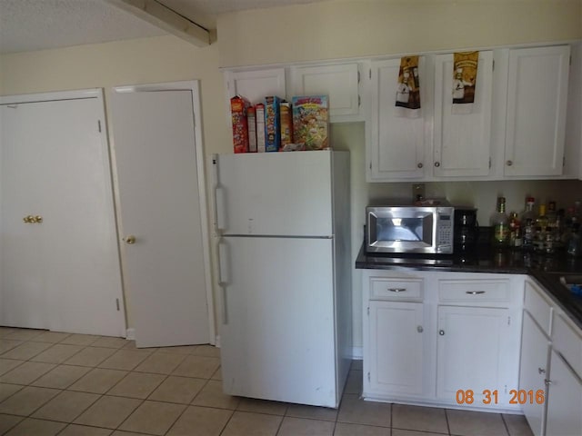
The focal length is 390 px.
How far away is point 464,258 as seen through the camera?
2.22 metres

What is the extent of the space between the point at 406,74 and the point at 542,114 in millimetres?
788

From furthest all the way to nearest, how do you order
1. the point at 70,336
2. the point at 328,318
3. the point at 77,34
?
the point at 70,336 → the point at 77,34 → the point at 328,318

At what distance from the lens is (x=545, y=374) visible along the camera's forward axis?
5.80 ft

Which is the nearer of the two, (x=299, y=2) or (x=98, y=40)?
(x=299, y=2)

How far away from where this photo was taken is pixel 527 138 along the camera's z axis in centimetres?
222

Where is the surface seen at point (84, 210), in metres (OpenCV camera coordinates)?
(-1.76, -0.07, 3.30)

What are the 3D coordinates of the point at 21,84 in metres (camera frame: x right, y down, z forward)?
(-2.27, -1.12, 3.27)

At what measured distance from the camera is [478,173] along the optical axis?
2293mm

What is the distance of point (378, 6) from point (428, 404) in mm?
2349

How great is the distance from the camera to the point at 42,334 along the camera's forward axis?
3516mm

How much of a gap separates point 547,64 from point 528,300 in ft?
4.22

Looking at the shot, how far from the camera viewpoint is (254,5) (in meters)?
2.38

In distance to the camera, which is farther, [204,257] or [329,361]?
[204,257]

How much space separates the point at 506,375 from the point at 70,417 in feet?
8.36

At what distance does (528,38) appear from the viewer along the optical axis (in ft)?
6.98

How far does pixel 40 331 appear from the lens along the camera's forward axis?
11.8 ft

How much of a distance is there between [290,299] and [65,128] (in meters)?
2.44

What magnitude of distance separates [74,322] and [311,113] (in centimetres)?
283

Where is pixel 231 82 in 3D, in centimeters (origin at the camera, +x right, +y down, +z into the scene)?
(-40, -91, 259)

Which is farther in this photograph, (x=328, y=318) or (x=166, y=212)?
(x=166, y=212)

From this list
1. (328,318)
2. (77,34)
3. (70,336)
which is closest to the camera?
(328,318)

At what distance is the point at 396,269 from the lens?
216 cm
